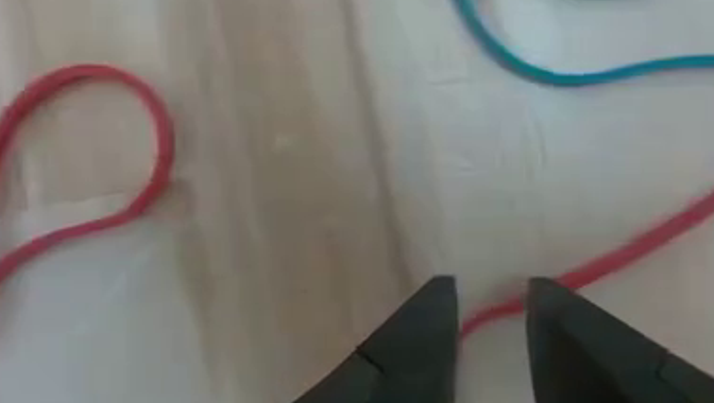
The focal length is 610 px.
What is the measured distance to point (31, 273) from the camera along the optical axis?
0.394ft

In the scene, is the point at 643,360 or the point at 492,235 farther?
the point at 492,235

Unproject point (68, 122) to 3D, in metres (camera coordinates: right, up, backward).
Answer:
(-0.052, 0.015, -0.118)

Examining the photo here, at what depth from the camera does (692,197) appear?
0.111 meters

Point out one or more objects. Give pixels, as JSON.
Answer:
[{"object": "red band", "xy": [696, 214]}]

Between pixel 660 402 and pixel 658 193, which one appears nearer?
pixel 660 402

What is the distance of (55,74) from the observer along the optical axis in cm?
11.7

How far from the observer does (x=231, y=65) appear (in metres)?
0.116

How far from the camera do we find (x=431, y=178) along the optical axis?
0.114 metres

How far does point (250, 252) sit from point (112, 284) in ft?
0.085

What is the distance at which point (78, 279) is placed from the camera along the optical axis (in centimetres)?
12.0

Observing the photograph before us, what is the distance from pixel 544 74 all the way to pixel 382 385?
0.070 metres

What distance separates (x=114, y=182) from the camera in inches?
4.66

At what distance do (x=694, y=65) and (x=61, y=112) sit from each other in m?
0.118

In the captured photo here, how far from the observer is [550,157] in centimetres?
11.2

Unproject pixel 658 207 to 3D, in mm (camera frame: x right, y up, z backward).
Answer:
(58, -1, -111)
